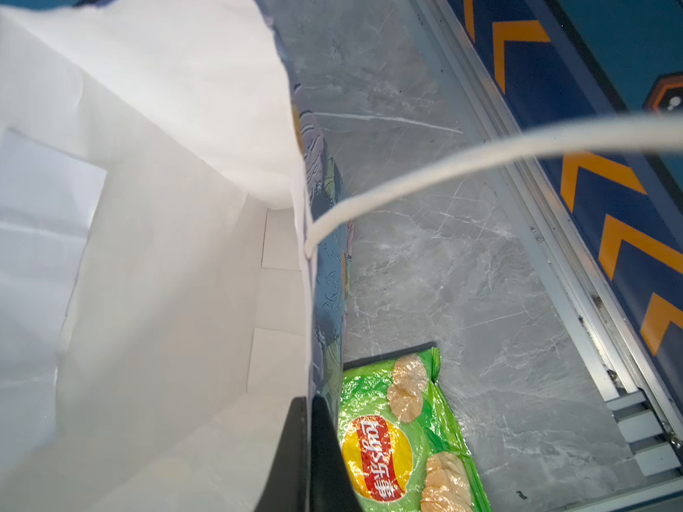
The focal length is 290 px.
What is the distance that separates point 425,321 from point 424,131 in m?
0.216

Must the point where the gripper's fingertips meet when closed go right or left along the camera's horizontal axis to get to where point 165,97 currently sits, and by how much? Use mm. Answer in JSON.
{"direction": "left", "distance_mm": 63}

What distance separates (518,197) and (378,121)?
7.27 inches

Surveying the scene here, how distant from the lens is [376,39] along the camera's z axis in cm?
38.2

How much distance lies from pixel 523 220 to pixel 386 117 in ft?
0.646

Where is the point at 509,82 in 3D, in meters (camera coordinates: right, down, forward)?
(0.212, -0.208, 0.391)

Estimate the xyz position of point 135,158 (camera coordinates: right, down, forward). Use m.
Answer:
(-0.106, -0.047, 0.135)

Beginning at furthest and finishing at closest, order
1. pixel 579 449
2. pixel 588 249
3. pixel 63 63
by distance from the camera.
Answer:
pixel 588 249
pixel 579 449
pixel 63 63

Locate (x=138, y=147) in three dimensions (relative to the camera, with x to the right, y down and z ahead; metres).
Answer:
(-0.103, -0.052, 0.133)

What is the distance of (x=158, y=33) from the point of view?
8.2 cm

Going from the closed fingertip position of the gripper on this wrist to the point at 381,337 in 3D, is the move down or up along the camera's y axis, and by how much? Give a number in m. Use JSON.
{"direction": "down", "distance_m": 0.041}

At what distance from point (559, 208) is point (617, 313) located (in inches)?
4.93

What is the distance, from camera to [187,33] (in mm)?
80

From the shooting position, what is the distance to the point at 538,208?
367 mm

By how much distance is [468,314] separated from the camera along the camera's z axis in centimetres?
34.2

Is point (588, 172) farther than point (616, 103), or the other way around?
point (588, 172)

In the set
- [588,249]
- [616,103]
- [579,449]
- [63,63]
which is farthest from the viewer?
[588,249]

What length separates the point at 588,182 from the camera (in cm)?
34.5

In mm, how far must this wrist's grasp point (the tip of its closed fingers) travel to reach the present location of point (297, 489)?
34

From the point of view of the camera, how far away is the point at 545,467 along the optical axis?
323mm

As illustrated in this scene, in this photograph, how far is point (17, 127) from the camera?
0.091 meters

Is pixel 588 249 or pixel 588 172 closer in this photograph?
pixel 588 172

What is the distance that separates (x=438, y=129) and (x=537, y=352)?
0.258m

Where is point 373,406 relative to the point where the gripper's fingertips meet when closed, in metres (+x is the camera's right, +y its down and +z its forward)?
(0.046, 0.108, 0.236)

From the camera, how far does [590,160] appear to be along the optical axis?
33.3 centimetres

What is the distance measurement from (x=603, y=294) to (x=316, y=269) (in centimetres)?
41.8

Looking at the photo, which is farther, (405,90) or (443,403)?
(405,90)
